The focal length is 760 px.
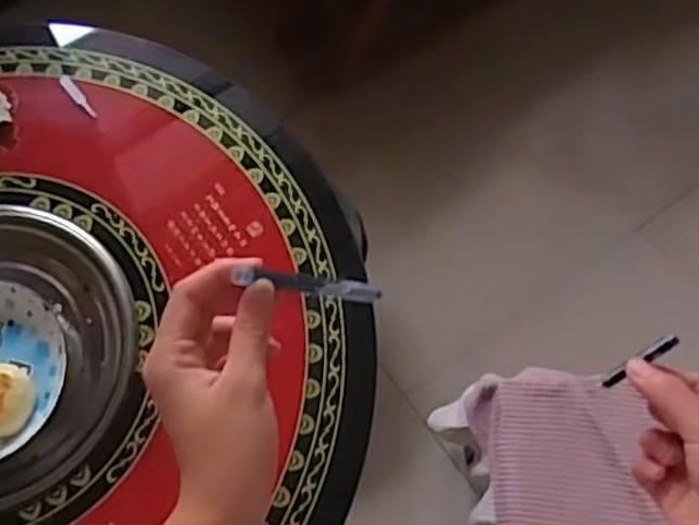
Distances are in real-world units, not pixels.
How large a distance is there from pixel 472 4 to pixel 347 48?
279 millimetres

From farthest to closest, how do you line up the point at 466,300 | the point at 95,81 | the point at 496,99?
the point at 496,99 → the point at 466,300 → the point at 95,81

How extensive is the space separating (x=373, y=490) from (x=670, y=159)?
102.4cm

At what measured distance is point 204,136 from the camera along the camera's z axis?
0.804m

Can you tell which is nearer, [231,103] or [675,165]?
[231,103]

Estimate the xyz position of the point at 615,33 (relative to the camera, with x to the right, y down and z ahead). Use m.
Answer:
(0.561, -0.484, 1.661)

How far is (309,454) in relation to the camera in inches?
27.14

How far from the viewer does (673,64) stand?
67.16 inches

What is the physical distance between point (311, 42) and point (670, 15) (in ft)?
2.556

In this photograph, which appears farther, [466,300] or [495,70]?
[495,70]

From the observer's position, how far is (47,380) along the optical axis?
0.710 meters

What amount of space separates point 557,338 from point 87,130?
854 mm

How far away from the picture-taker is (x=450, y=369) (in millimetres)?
1266

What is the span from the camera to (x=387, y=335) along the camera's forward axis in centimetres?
132.4

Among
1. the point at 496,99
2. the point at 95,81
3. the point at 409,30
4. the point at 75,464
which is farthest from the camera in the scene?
the point at 496,99

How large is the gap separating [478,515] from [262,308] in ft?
2.607

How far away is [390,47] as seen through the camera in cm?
150.7

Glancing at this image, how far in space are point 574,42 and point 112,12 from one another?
98.5 centimetres

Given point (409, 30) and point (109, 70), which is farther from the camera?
point (409, 30)

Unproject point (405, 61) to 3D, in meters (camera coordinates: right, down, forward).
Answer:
(0.110, -0.400, 1.538)

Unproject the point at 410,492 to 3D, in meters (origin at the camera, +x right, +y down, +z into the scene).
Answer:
(0.102, 0.387, 1.277)

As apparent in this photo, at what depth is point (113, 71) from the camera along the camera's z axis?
83.1 centimetres

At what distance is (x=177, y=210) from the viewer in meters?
0.776
